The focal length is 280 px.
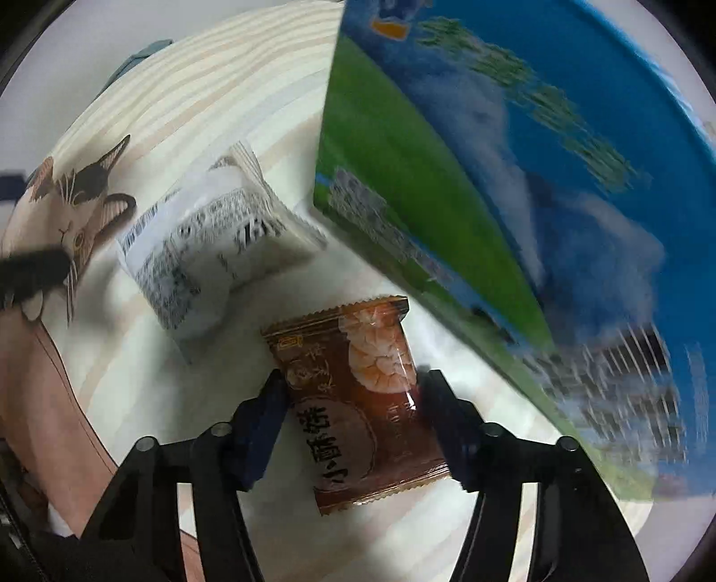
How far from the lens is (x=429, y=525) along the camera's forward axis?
97 mm

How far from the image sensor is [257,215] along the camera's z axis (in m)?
0.105

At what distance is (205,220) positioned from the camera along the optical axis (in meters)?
0.097

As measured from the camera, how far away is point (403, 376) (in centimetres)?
10.5

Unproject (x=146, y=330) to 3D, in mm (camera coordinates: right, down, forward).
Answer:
(-96, 12, 100)

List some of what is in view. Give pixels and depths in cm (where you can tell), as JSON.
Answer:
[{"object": "striped bedsheet", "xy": [233, 85], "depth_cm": 13.4}, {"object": "white snack packet", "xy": [210, 251]}]

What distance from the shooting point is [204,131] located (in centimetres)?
12.4

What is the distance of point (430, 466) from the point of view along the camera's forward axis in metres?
0.099

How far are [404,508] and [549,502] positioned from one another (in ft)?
0.236

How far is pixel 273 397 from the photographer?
9.2 cm

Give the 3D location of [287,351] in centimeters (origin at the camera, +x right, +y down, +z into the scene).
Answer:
(-2.6, 1.8, 10.2)

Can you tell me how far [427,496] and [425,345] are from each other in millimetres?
72

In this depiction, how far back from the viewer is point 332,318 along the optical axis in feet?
0.345

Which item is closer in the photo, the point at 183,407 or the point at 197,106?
the point at 183,407

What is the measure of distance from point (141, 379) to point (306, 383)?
0.080m

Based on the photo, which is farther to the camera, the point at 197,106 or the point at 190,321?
the point at 197,106

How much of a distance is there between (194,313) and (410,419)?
9.9 centimetres
